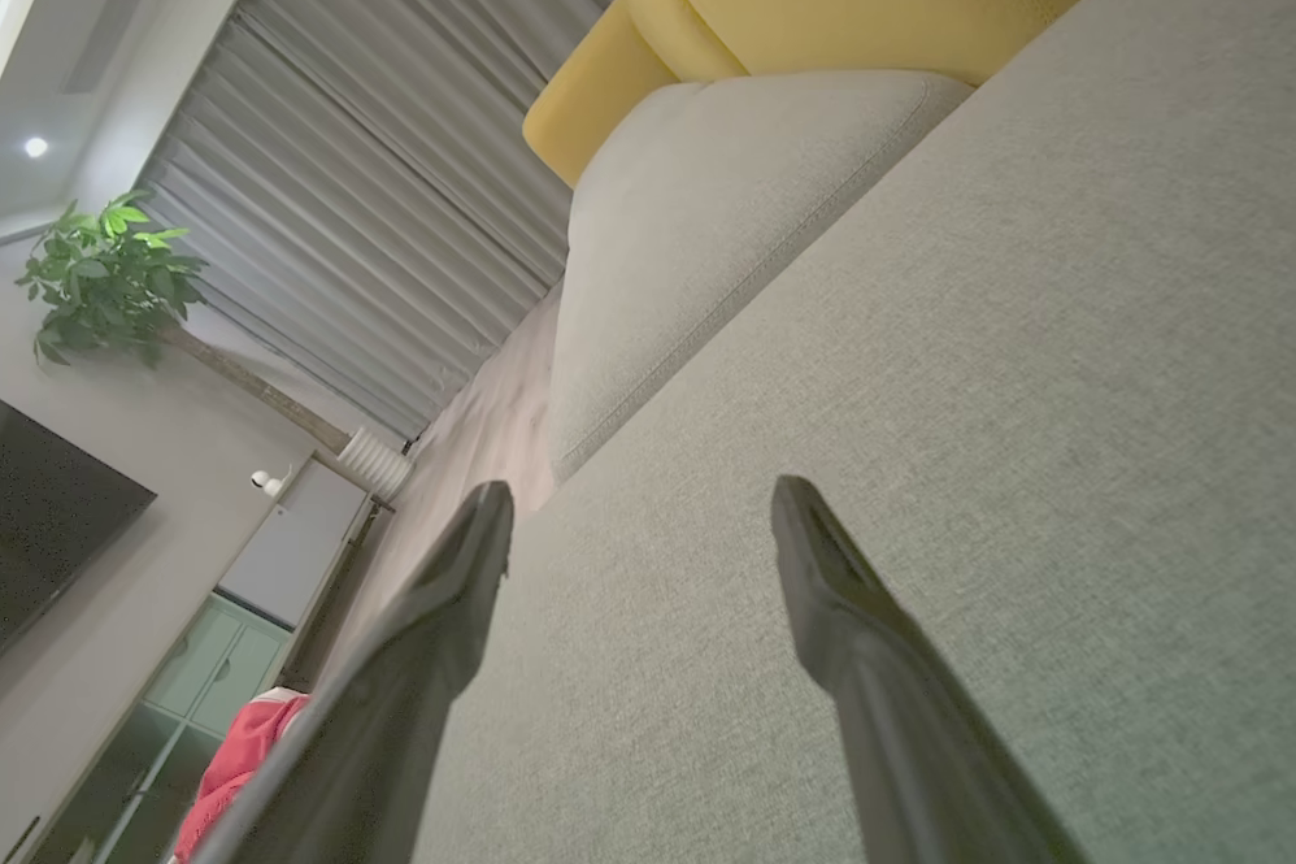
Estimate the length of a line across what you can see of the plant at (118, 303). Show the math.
Real size ≈ 66.9 cm
Edges: (95, 215), (132, 357)
Size in pixels = sqrt((132 - 95)^2 + (357 - 215)^2) = 147 px
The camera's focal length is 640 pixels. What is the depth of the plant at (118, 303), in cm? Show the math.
Distance = focal length * real size / size in pixels = 640 * 66.9 / 147 = 291.3 cm
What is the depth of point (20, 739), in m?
1.87
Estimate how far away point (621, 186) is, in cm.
138.1
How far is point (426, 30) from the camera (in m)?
3.24
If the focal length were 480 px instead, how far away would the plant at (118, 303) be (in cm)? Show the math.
Distance = focal length * real size / size in pixels = 480 * 66.9 / 147 = 218.4 cm
